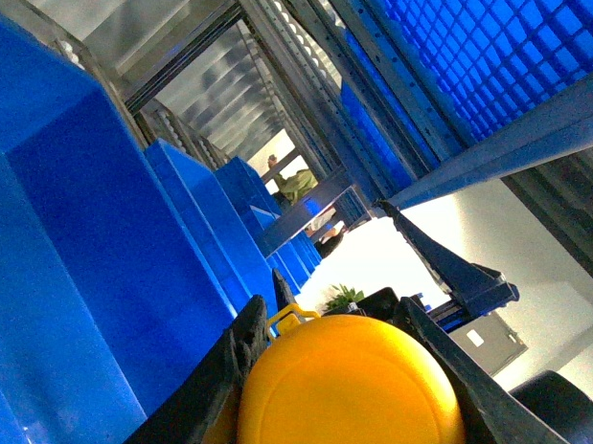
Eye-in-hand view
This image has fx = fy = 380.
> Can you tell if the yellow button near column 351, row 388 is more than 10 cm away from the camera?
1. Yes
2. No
2. No
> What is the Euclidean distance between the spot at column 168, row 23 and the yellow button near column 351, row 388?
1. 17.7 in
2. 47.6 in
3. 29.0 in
2. 47.6 in
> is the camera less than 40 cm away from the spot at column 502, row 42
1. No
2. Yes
2. Yes
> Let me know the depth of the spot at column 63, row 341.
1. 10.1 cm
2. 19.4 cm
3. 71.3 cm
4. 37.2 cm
4. 37.2 cm
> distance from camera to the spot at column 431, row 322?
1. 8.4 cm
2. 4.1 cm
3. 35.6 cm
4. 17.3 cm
1. 8.4 cm
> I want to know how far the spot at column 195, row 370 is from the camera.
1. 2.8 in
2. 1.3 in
1. 2.8 in
